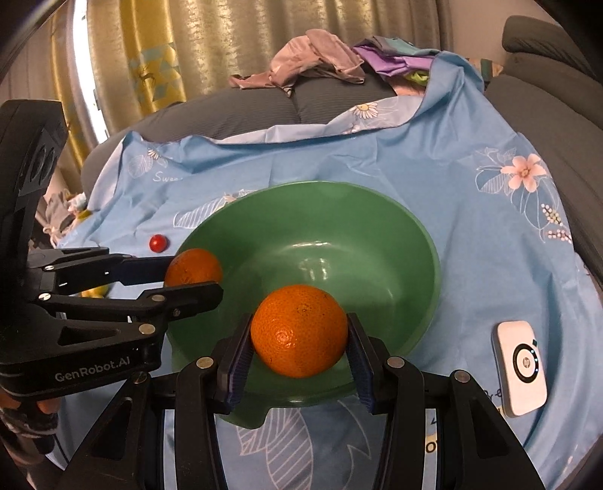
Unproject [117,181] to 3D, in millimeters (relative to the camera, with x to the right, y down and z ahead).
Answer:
(-554, -234, 514)

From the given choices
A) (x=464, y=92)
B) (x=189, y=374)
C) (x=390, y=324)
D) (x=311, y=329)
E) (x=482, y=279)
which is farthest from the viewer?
(x=464, y=92)

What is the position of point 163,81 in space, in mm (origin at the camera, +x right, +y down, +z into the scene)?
(-602, -778, 662)

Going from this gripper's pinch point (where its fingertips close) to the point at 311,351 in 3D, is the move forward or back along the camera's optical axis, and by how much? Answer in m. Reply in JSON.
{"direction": "back", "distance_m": 0.041}

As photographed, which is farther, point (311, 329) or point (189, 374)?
point (311, 329)

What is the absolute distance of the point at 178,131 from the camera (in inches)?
19.06

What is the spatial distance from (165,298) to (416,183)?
416 millimetres

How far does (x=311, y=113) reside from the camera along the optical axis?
503mm

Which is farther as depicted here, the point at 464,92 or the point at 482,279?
the point at 464,92

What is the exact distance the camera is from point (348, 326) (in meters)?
0.103

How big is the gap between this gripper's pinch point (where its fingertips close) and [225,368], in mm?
62

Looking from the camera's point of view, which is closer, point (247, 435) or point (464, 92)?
point (247, 435)

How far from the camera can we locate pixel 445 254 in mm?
240

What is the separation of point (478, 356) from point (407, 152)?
1.458ft

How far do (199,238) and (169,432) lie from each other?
0.568 feet

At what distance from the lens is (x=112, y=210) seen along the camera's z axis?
45.8cm

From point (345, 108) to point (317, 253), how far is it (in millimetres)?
444

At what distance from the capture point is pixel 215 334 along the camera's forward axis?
175 mm

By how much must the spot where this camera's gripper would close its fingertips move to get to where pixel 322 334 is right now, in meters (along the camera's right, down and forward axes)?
(0.008, -0.006, -0.038)

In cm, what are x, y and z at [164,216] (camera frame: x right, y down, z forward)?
(-22.4, -6.9, 33.2)

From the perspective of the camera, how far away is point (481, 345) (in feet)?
0.518

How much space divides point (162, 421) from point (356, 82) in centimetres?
68.3

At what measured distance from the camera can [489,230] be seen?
0.874 ft

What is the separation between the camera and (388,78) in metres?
0.439

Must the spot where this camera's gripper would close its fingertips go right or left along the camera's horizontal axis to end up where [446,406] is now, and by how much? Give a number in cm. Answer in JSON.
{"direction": "right", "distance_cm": 5.0}

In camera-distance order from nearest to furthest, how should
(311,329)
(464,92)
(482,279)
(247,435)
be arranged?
(311,329), (247,435), (482,279), (464,92)

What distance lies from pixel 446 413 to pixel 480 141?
601 mm
